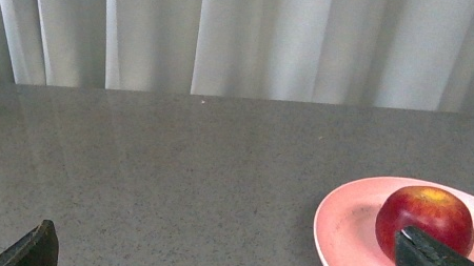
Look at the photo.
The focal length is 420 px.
[request] What's the left/right, up/down, in/out move that gets the jaws onto the plate at (354, 260)? No need to be exact.
[reply] It needs 16cm right, 23cm down and 22cm forward.
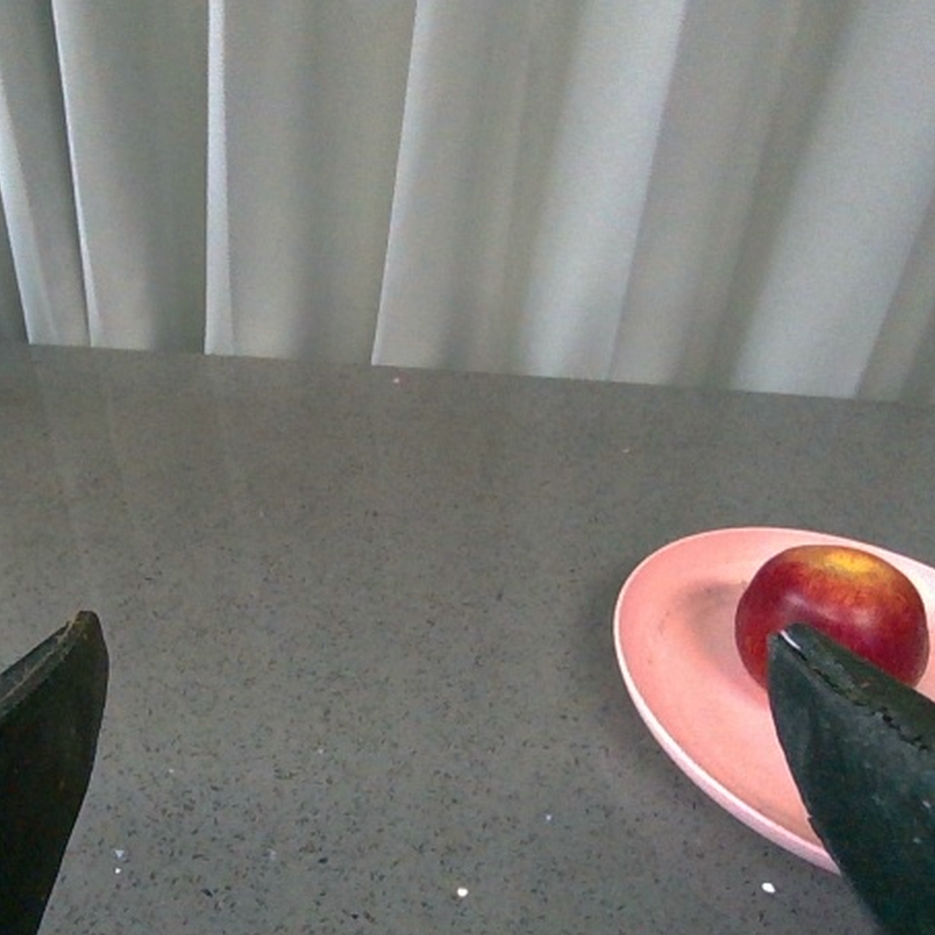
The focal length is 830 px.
[request] What's the left/right, up/down, in/out move that gets the jaws onto the plate at (696, 698)? No need to be exact.
[reply] It needs 16cm right, 23cm down and 22cm forward.
